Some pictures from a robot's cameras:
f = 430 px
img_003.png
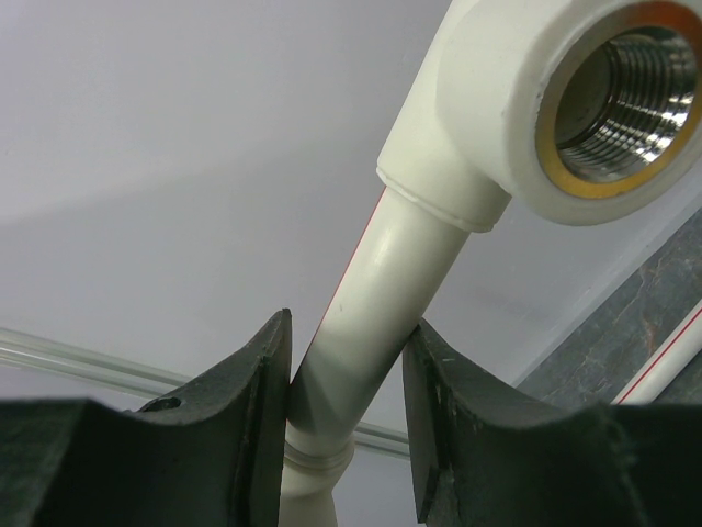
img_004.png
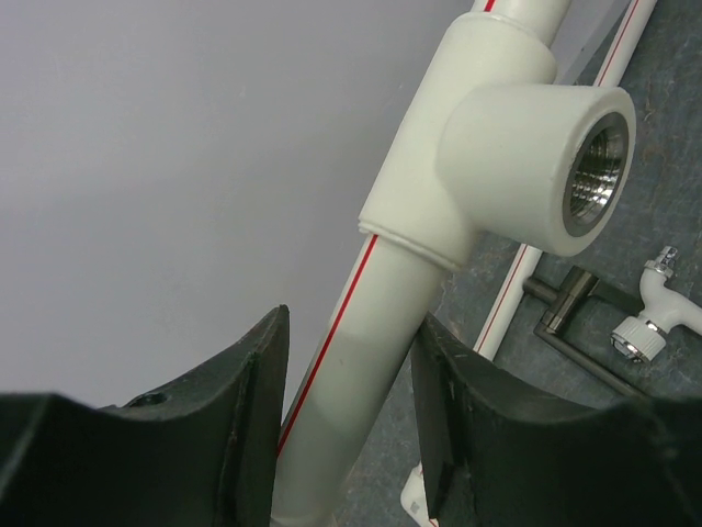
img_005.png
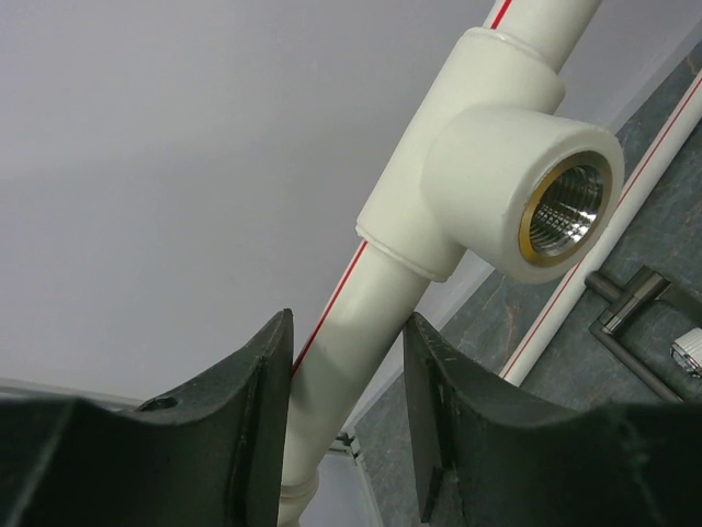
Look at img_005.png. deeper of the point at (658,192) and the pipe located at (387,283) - The point at (658,192)
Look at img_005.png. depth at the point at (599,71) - 49.4 cm
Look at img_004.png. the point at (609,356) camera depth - 42.1 cm
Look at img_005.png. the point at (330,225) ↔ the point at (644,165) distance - 34.8 cm
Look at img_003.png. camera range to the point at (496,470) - 5.4 cm
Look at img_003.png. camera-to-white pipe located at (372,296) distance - 11.4 cm
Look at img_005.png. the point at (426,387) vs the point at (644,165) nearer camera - The point at (426,387)
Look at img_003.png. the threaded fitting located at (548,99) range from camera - 6.9 cm
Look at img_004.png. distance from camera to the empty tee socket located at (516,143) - 9.3 cm
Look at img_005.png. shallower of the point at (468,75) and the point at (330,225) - The point at (468,75)
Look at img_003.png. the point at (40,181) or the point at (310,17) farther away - The point at (40,181)
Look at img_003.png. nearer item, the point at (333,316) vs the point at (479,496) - The point at (479,496)
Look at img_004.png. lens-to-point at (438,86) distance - 10.9 cm
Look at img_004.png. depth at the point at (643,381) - 39.4 cm
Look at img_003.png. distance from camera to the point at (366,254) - 11.4 cm
